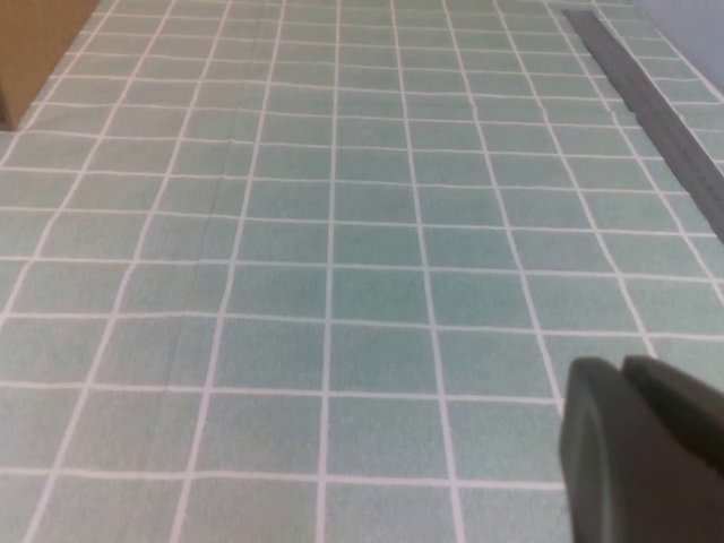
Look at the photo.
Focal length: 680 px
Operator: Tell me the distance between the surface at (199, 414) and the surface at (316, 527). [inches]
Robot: approximately 2.6 inches
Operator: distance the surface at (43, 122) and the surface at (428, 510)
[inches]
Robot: approximately 13.6 inches
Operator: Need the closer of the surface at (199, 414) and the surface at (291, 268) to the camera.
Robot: the surface at (199, 414)
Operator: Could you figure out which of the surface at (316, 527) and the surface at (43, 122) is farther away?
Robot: the surface at (43, 122)
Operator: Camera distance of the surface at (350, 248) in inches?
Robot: approximately 13.9 inches
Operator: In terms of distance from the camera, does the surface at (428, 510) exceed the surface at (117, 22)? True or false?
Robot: false
